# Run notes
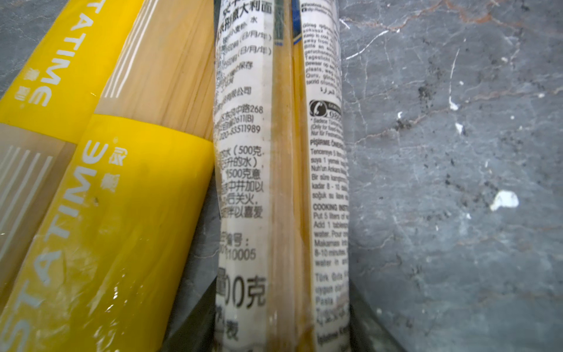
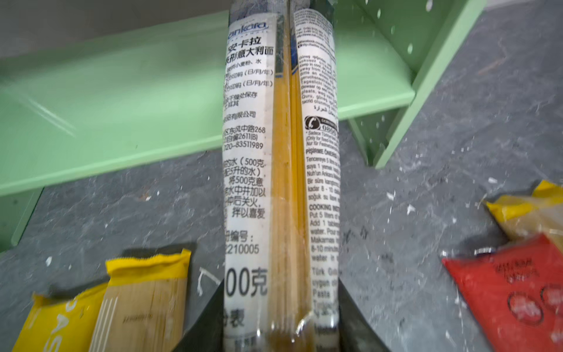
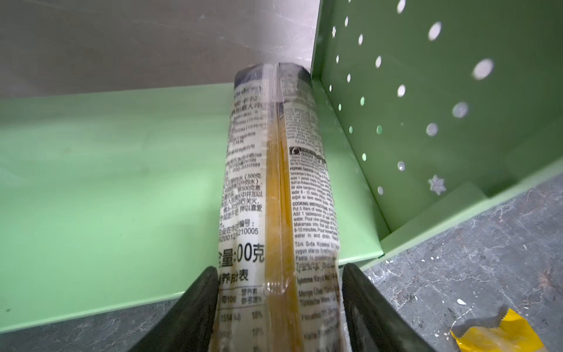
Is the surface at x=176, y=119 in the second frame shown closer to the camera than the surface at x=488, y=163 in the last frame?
no
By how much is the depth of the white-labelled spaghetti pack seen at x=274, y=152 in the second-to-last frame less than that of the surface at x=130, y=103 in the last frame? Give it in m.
0.121
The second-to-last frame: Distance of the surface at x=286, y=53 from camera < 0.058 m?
no
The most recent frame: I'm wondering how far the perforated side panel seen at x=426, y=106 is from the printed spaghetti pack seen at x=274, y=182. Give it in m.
0.086
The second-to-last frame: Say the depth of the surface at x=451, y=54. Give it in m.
0.133
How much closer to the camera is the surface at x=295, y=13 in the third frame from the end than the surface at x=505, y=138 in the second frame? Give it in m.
0.179
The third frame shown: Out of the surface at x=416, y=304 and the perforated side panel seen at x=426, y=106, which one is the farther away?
surface at x=416, y=304
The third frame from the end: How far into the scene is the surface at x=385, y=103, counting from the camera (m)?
0.115
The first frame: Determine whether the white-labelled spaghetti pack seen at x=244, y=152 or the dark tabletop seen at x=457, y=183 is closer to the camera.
white-labelled spaghetti pack
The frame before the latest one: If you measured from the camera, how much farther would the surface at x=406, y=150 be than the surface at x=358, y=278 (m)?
0.069
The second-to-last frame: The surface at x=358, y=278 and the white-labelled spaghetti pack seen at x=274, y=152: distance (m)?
0.189
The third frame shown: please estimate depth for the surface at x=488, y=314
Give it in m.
0.225
